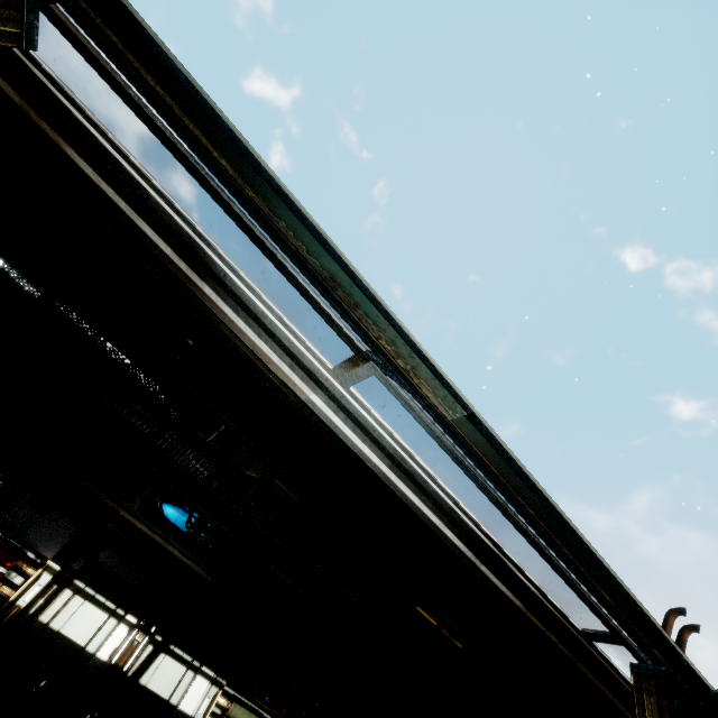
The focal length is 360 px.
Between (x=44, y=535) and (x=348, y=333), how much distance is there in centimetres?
739

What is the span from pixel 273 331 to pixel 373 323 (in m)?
1.73

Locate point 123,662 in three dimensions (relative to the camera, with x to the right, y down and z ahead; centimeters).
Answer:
(-403, 520, 615)

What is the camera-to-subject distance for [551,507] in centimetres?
128

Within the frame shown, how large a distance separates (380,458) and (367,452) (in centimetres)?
13

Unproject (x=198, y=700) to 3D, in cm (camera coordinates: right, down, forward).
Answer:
(-301, 638, 671)

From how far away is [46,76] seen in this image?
7.03 feet

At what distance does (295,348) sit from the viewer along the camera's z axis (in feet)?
8.87

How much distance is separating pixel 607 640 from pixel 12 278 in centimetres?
794

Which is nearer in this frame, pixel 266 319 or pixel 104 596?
pixel 266 319

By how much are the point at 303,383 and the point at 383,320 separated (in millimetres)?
1934

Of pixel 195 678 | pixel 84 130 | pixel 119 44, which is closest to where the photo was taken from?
pixel 119 44

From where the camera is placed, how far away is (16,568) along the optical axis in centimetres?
595

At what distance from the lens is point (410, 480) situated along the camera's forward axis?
3.14 metres

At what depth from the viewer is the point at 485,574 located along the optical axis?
3605 mm

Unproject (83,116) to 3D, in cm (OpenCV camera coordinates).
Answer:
(-169, -149, 221)

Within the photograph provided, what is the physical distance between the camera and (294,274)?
221 cm

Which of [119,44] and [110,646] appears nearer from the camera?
[119,44]

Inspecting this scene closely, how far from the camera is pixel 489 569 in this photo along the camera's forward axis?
3504 mm

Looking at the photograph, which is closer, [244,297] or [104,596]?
[244,297]

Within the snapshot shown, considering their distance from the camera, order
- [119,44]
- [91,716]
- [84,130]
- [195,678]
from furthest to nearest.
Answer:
[195,678], [91,716], [84,130], [119,44]

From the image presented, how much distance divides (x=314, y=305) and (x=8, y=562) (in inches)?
295

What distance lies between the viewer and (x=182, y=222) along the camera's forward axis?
240 cm
